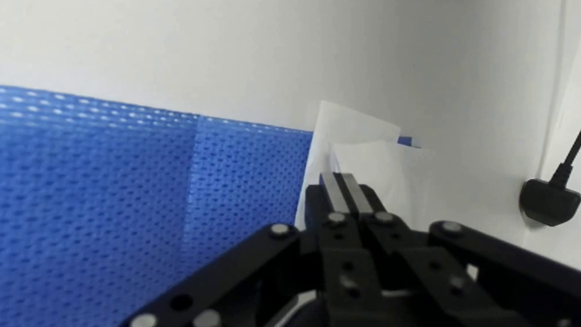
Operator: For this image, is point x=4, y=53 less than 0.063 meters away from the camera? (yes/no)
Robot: no
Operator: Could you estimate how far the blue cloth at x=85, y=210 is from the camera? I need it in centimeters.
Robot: 13.5
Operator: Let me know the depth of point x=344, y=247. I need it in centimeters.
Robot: 11.1
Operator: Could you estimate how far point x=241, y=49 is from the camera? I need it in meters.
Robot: 0.169
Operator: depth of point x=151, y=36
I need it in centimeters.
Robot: 14.1
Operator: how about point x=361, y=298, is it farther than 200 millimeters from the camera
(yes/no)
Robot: no
